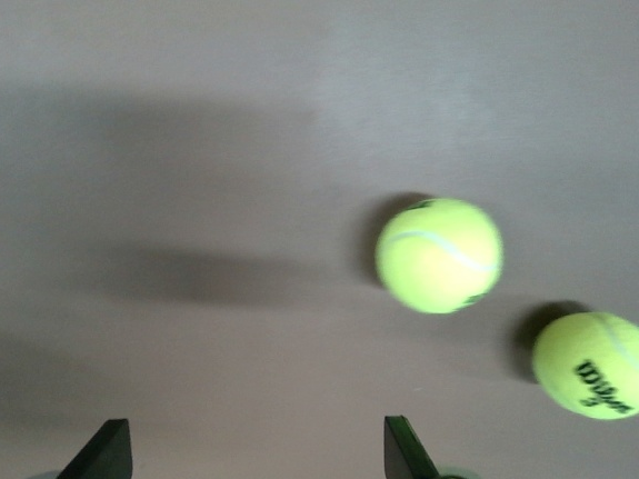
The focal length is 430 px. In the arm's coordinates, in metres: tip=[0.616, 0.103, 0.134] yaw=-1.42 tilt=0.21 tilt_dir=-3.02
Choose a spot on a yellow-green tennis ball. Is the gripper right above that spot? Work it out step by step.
Yellow-green tennis ball: at (440, 250)
Going straight down, the gripper lands at: (268, 292)
Error right in the picture ≈ 0.093 m
Error up in the picture ≈ 0.046 m
Picture right, in the arm's axes = (cos(yaw), sin(yaw)) = (cos(-1.42), sin(-1.42)) = (0.150, -0.989)
Picture up, in the arm's axes = (-sin(yaw), cos(yaw)) = (0.989, 0.150)
Move = error right * picture right + error up * picture up = 0.093 * (0.150, -0.989) + 0.046 * (0.989, 0.150) = (0.059, -0.085) m
New position = tip + move = (0.616, 0.103) + (0.059, -0.085) = (0.675, 0.018) m
Distance to move = sqrt(0.059^2 + (-0.085)^2) = 0.103 m
Lined up (within 0.02 m)? 0.103 >= 0.02, so no
